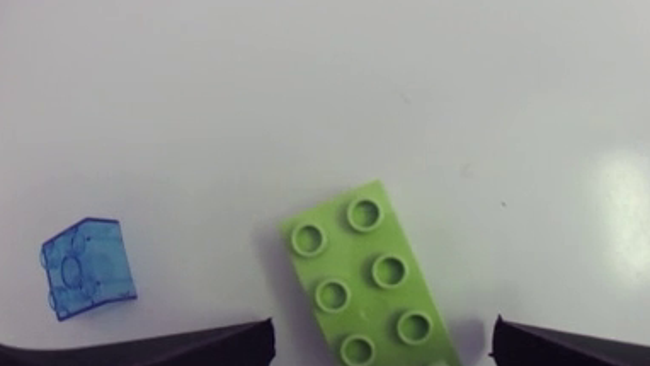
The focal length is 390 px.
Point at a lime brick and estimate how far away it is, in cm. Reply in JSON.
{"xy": [373, 300], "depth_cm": 9.9}
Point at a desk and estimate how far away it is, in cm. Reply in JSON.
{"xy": [586, 89], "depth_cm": 12.0}
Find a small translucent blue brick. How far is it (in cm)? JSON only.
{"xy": [84, 268], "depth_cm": 10.5}
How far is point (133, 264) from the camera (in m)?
0.123
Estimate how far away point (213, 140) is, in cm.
12.4
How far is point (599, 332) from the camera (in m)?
0.115
